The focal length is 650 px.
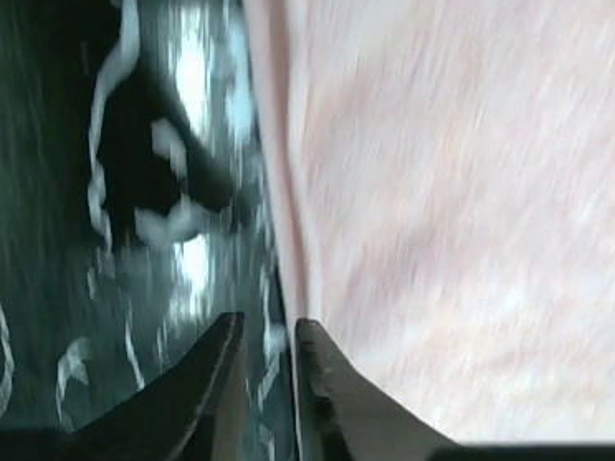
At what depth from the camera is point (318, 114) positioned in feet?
0.535

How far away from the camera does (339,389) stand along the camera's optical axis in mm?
97

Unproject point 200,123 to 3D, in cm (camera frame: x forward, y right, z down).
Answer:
(15.6, -2.6, -2.6)

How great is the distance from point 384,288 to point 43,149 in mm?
101

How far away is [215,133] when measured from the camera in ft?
0.520

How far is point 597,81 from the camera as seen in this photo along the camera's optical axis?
180 mm

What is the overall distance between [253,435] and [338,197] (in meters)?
0.084

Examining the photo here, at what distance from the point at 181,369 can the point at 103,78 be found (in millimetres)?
74

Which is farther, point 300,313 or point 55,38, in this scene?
point 300,313

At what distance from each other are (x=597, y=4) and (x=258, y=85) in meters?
0.090

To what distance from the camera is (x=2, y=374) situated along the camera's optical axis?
165 mm

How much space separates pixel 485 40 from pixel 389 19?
27 millimetres

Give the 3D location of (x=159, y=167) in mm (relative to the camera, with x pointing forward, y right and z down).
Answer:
(157, -36, -15)

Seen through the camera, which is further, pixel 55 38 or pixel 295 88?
pixel 295 88

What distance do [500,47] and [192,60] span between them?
78 millimetres

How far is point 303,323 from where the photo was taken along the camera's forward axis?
5.67 inches

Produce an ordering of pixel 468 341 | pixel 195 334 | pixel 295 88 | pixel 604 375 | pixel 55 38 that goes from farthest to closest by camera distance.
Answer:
pixel 604 375
pixel 468 341
pixel 195 334
pixel 295 88
pixel 55 38

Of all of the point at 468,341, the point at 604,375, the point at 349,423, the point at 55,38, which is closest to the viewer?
the point at 349,423

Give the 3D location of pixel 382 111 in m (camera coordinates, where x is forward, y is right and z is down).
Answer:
(0.167, 0.019, -0.030)

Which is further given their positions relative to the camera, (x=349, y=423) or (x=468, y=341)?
(x=468, y=341)

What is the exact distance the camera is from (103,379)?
0.579ft

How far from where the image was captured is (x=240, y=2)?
14.8 cm

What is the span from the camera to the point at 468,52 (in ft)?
0.545
